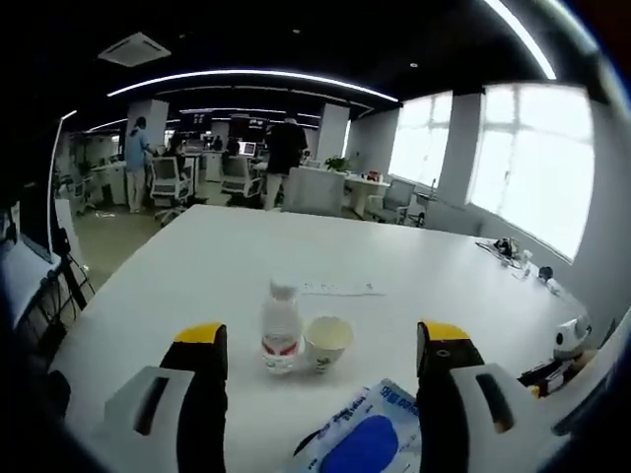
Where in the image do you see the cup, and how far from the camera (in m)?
(327,342), 0.262 m

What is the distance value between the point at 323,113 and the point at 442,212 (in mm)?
4808

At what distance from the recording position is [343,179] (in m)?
1.61

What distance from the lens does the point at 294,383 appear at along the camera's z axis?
255mm

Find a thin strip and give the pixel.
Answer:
(340, 289)

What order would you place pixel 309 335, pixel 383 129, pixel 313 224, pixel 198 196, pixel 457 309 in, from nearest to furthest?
pixel 309 335, pixel 457 309, pixel 313 224, pixel 198 196, pixel 383 129

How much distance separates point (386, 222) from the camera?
2.84 metres

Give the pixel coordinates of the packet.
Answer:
[364,439]

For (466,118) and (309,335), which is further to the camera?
(466,118)

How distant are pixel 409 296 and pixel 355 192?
134.92 inches

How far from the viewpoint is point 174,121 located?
4308 mm

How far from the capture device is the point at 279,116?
5185 millimetres

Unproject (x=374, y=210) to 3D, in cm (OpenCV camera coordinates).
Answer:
(77.0, -35.5, 302.1)

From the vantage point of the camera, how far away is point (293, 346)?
0.24m

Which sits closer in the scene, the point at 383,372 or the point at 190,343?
the point at 190,343

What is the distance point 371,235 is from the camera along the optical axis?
36.23 inches

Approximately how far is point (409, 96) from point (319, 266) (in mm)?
4423

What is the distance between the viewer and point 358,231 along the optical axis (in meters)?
0.93

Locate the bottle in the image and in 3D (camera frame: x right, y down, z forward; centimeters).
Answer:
[281, 330], at (-4.8, 11.3, 22.3)

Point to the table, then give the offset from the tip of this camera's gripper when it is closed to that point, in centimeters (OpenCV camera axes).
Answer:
(237, 266), offset (-22.5, 3.6, 39.7)

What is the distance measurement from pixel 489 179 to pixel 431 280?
2.30m

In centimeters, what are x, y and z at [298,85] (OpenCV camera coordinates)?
(-58.5, -362.5, 410.4)
